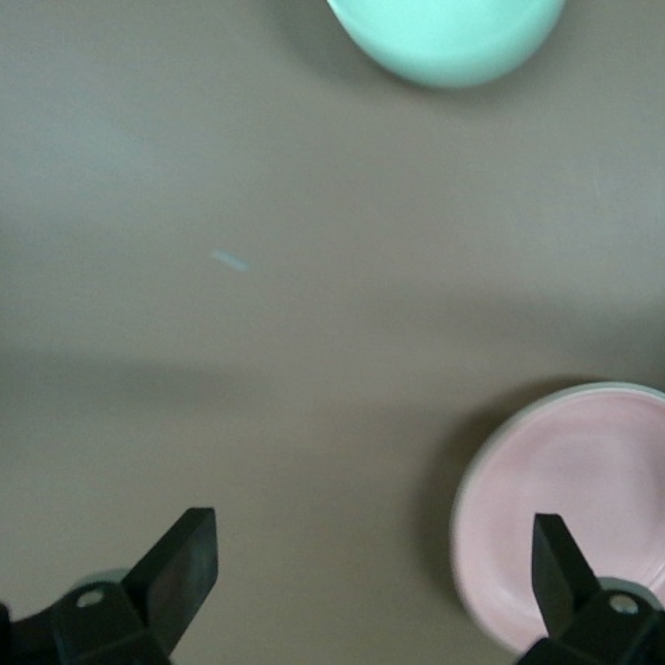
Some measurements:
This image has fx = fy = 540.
offset from gripper axis to the green bowl at column 446, row 35	right 3 cm; up 22 cm
the pink plate at column 613, row 500 side relative to gripper (left/right)	right
the pink plate at column 613, row 500 forward distance from tips along the tool axis	21 cm
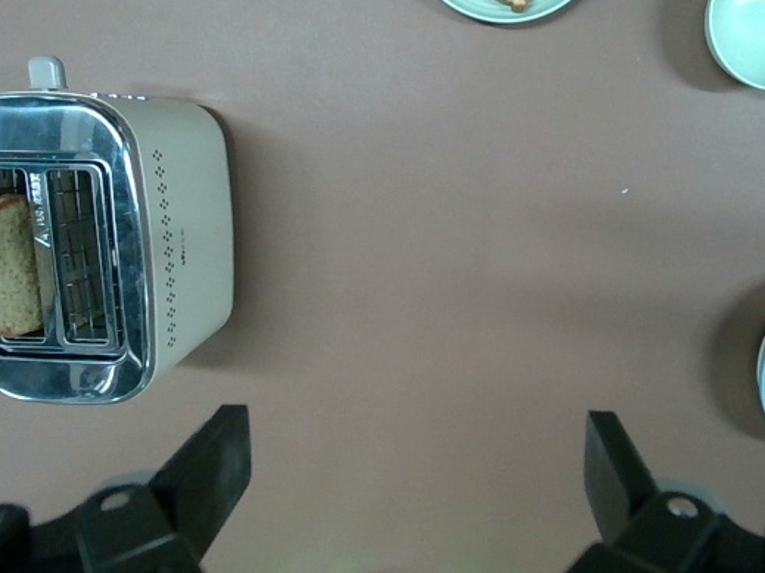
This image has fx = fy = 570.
offset from gripper axis to the toaster	left 26 cm; up 2 cm
the toaster forward distance from tips along the tool axis	28 cm
